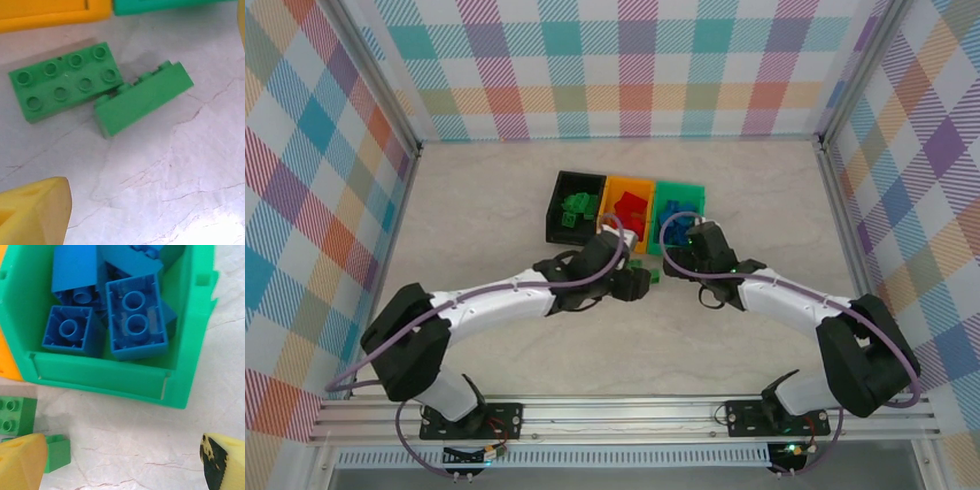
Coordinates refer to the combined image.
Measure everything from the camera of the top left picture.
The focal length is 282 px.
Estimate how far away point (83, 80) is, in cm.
17.7
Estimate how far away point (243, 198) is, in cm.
20.9
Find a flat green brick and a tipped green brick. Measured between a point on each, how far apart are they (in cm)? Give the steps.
Flat green brick: pixel (65, 90), depth ≈ 17.0 cm
Tipped green brick: pixel (143, 97), depth ≈ 17.3 cm
Gap in the image plane ≈ 4.8 cm
Depth gap = 17.3 − 17.0 = 0.3 cm
Straight-line distance = √(gap in the image plane² + depth gap²) = √(4.8² + 0.3²) = 4.8 cm
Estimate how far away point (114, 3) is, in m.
0.176
